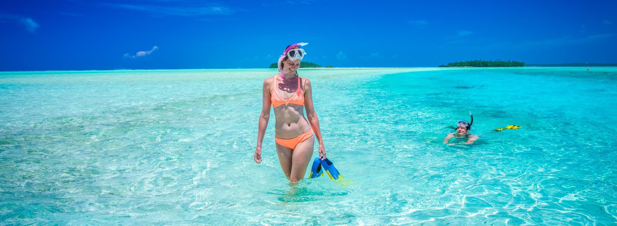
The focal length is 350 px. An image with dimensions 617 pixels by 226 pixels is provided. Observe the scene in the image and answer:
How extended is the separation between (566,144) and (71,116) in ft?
40.6

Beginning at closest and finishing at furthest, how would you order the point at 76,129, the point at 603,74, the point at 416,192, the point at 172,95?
1. the point at 416,192
2. the point at 76,129
3. the point at 172,95
4. the point at 603,74

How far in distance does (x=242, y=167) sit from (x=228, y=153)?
2.98 ft

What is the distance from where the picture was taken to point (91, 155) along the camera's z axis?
6.00 meters

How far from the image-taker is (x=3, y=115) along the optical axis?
1031cm

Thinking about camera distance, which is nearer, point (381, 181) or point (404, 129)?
point (381, 181)

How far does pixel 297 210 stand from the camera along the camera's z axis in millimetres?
3721

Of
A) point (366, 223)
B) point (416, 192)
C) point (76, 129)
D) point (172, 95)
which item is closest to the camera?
point (366, 223)

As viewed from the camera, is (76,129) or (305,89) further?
(76,129)

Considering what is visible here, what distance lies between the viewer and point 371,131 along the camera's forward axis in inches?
322

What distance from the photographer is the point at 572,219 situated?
3.43 m

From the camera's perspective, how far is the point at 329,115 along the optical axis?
34.4ft

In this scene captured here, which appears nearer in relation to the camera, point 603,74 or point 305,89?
point 305,89

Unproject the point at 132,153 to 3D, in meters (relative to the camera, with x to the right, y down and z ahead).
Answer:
(-3.11, 0.71, 6.19)

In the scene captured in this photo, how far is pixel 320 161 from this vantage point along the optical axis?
4.00 meters

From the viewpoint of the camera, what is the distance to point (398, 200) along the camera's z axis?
4008mm

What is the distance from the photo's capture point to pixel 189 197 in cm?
421

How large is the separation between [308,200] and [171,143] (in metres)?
4.04

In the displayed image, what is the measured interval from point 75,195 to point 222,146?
9.39 ft

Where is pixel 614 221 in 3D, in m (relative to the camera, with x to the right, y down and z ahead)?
(2.92, 1.04, 3.35)

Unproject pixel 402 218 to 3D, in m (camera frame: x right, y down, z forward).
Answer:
(0.94, 1.06, 3.52)

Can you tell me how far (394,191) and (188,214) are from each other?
7.90 feet

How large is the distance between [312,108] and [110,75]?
6065cm
